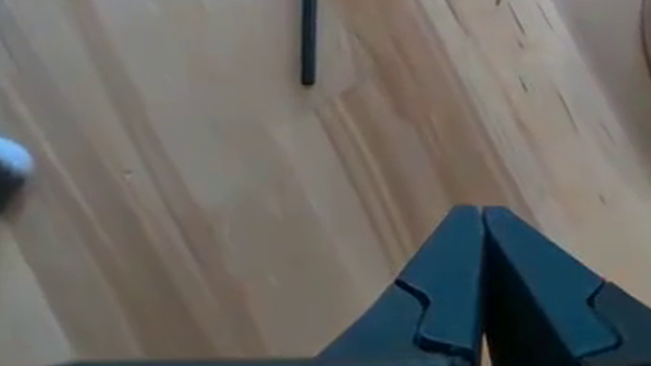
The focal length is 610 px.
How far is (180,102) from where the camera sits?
0.23 meters

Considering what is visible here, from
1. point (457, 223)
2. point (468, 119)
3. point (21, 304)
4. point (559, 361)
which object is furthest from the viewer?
point (468, 119)

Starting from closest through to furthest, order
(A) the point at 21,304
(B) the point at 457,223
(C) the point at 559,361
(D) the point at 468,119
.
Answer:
(C) the point at 559,361, (B) the point at 457,223, (A) the point at 21,304, (D) the point at 468,119

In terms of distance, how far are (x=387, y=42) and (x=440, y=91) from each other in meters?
0.03

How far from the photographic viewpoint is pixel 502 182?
244 millimetres

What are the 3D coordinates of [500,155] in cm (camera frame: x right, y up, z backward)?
(7.2, 1.1, -24.5)

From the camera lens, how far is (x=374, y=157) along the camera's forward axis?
0.24 metres

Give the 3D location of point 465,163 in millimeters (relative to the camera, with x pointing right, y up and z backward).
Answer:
(56, 8, -242)

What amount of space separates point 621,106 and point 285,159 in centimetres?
14.9

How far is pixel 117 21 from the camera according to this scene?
0.23 meters

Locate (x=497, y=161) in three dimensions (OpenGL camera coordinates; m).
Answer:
(0.070, 0.009, -0.244)

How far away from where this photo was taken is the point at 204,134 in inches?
9.04

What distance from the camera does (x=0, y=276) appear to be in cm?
21.7

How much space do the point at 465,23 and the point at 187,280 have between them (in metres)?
0.15

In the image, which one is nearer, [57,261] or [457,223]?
[457,223]

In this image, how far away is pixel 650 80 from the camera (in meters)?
0.26

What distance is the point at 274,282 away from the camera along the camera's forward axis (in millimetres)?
228

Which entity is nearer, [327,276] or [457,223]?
[457,223]

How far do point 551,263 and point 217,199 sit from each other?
6.46 inches

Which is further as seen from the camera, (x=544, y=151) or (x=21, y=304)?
(x=544, y=151)

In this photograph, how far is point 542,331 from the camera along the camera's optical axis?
0.222 ft

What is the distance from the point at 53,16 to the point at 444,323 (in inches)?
8.12

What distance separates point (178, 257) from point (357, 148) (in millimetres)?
74
